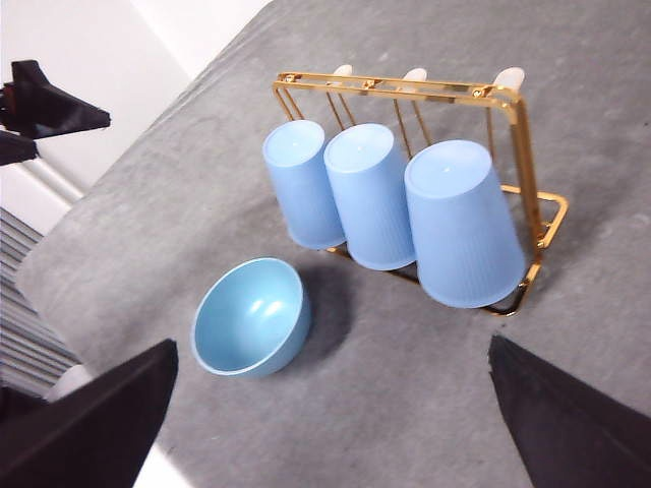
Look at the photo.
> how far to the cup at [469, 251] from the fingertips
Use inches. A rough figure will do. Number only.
8
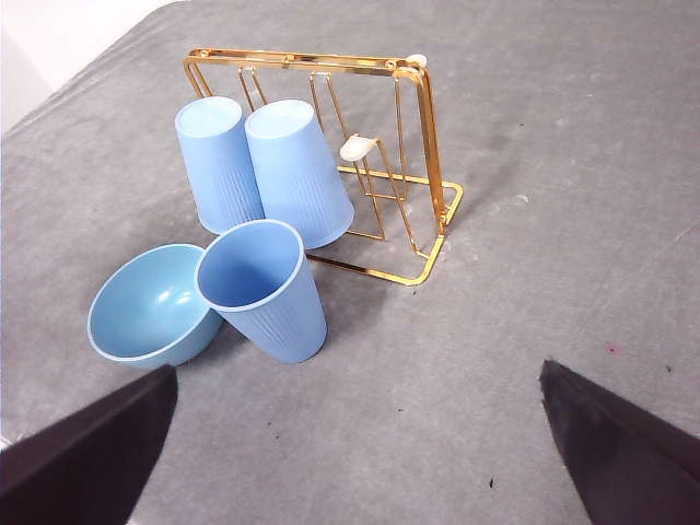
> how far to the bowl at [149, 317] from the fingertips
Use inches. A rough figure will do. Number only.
16
